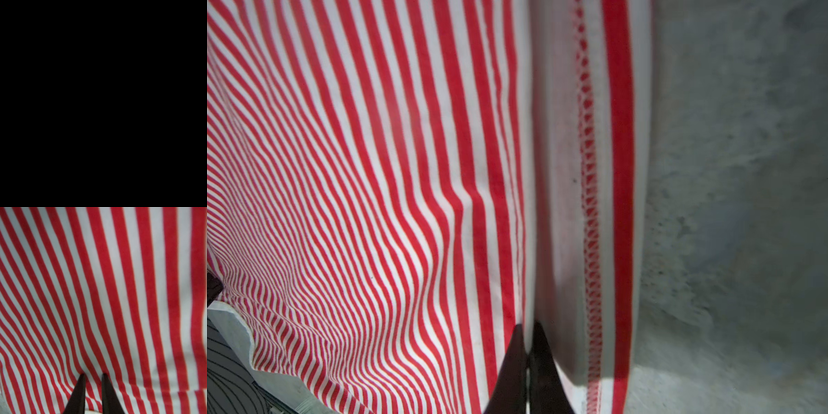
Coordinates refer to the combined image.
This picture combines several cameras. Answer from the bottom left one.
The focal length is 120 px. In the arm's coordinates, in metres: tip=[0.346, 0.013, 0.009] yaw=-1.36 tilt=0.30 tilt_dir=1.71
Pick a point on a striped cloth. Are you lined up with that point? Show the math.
Striped cloth: pixel (107, 297)
Going straight down, the gripper lands at: (91, 376)
Gap right in the image: about 0.010 m
Gap up in the image: about 0.064 m
Image right, in the arm's axes = (cos(yaw), sin(yaw)) = (cos(-1.36), sin(-1.36)) = (0.209, -0.978)
Image up, in the arm's axes = (-sin(yaw), cos(yaw)) = (0.978, 0.209)
Move = gap right * image right + gap up * image up = 0.010 * (0.209, -0.978) + 0.064 * (0.978, 0.209) = (0.065, 0.004) m
Target = tip + move = (0.346, 0.013) + (0.065, 0.004) = (0.411, 0.017) m
Length of the move = sqrt(0.065^2 + 0.004^2) = 0.065 m
Lined up (within 0.02 m)? 0.065 >= 0.02, so no
